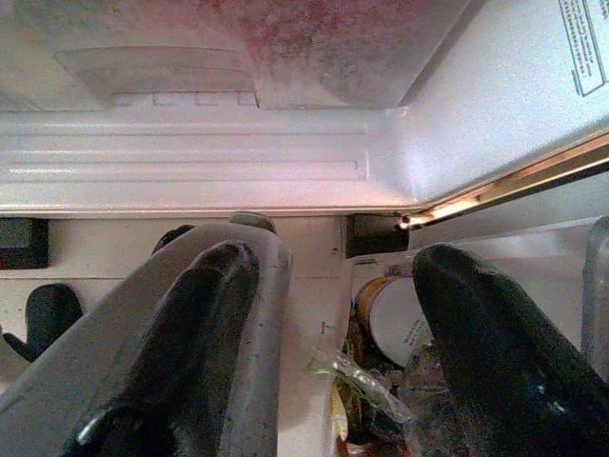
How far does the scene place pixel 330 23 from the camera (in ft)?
0.94

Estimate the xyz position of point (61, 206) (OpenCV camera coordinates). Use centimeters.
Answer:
(-28.9, -2.5, 45.2)

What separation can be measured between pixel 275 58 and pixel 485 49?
0.17 m

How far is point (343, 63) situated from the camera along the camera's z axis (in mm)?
350

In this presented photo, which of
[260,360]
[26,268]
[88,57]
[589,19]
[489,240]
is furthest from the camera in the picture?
[26,268]

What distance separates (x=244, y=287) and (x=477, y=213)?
30.7cm

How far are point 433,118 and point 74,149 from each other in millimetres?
407

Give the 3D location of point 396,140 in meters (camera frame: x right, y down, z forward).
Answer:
(0.106, -0.100, 0.448)

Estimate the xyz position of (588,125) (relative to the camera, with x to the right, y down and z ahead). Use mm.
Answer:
(154, -55, 208)

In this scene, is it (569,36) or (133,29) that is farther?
(133,29)

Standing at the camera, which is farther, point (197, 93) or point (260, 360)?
point (197, 93)

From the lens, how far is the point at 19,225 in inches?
19.84

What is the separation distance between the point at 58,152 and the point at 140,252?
163 millimetres

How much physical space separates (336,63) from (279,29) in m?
0.07

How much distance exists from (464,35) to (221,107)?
0.852ft

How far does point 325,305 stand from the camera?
0.55 metres

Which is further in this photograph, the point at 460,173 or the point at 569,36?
the point at 460,173

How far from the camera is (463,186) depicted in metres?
0.36

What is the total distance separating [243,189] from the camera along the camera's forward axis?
0.44 m

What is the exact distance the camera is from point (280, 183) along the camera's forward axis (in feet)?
1.46

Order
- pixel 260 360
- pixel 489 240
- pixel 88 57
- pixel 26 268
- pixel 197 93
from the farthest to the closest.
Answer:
pixel 26 268
pixel 197 93
pixel 88 57
pixel 489 240
pixel 260 360

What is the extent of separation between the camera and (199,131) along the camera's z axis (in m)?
0.44

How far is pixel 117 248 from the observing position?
1.759 feet
